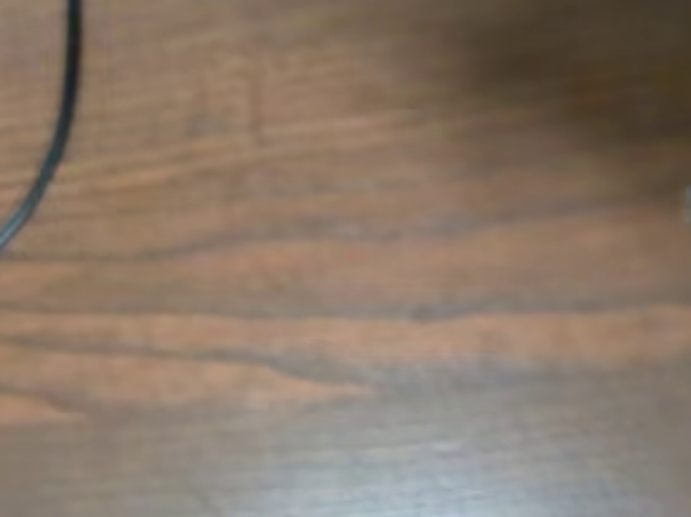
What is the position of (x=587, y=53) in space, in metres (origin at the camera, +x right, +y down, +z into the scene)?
(0.073, -0.062, 0.231)

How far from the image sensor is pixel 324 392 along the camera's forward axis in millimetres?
245

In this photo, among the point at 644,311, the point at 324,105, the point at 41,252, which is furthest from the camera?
the point at 41,252

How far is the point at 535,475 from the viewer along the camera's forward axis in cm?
22.7

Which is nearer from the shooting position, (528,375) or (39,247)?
(528,375)

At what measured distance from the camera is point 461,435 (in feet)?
0.77

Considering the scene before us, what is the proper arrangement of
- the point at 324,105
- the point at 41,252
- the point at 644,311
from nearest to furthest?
the point at 644,311 < the point at 324,105 < the point at 41,252

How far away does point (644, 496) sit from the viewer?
8.64 inches

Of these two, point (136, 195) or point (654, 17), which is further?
point (136, 195)

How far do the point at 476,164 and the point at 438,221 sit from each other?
2.1 cm

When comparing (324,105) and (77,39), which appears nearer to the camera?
(324,105)

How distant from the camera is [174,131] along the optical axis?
26.5 cm

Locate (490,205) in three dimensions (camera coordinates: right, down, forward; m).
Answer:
(0.044, -0.017, 0.236)

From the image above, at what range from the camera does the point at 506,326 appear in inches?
9.14

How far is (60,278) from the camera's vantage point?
273 millimetres

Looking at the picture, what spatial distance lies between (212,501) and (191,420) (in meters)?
0.03

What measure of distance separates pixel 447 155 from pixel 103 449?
152 mm

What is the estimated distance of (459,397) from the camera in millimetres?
234

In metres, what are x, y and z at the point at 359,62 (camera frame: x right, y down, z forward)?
(0.005, -0.064, 0.250)

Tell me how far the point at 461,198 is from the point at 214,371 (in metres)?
0.10

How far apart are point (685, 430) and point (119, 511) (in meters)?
0.18

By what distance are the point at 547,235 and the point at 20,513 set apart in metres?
0.20

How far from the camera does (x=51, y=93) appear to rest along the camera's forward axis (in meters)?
0.28
